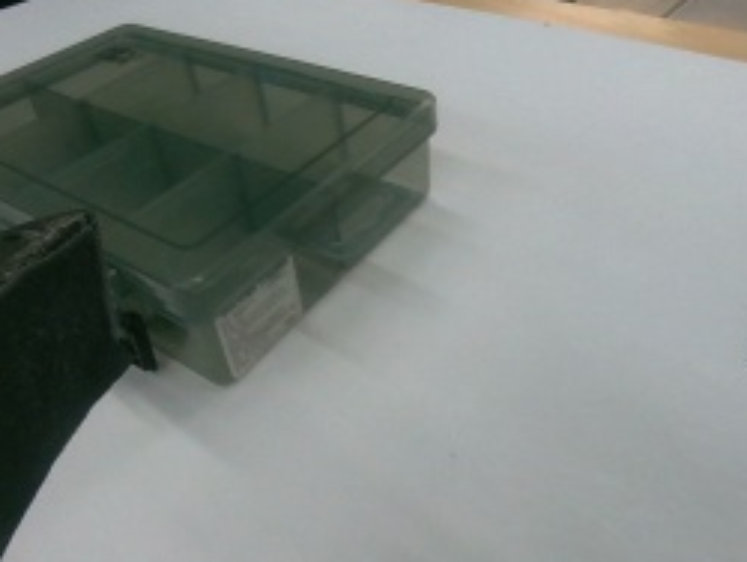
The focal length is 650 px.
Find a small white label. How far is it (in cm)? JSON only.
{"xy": [264, 315], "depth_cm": 21.1}
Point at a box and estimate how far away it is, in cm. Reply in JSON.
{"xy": [240, 156], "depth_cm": 24.1}
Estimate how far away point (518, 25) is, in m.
0.436
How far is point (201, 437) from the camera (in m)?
0.195
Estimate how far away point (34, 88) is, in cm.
30.2
